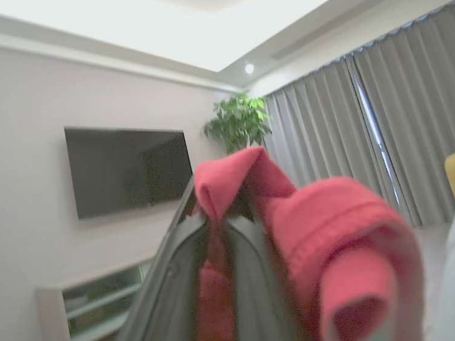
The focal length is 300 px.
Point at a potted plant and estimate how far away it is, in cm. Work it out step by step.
Position in the image: (238, 127)
Edge pixels: (204, 132), (266, 114)
Apparent span = √((266 − 204)² + (132 − 114)²) = 65 px
True span ≈ 75.6 cm
Depth = focal length × true span / apparent span = 300 × 75.6 / 65 = 348.9 cm
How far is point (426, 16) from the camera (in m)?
2.949
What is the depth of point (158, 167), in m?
2.808
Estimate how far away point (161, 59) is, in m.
3.328
